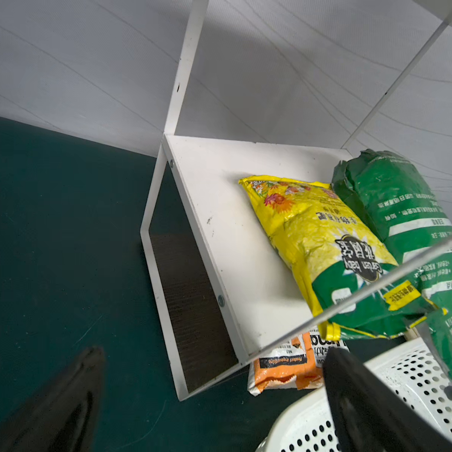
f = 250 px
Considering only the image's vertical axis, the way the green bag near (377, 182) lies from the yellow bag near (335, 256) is up.
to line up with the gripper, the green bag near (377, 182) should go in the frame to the left.
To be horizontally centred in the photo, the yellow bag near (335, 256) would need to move left.
